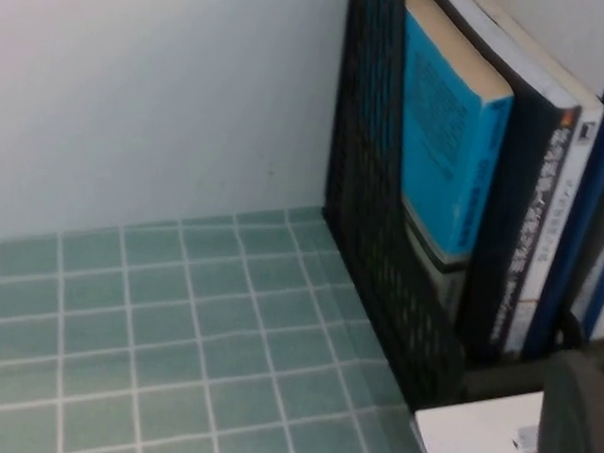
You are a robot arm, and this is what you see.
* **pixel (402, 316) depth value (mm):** 534
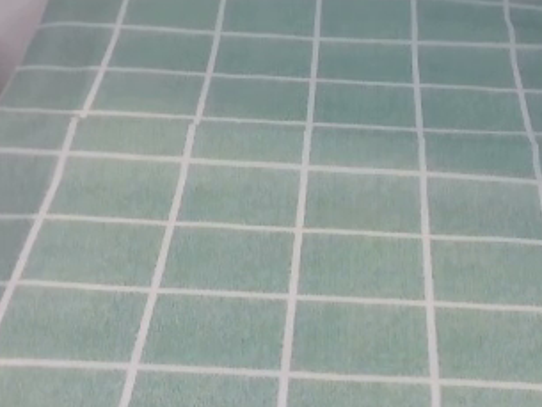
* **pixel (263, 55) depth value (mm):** 543
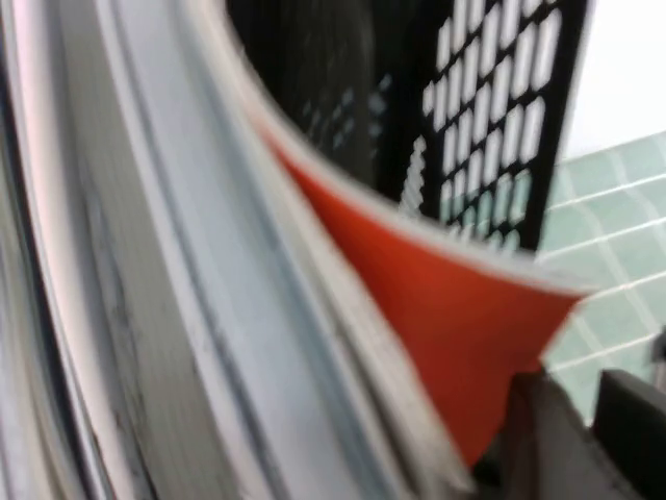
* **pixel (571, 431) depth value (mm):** 90
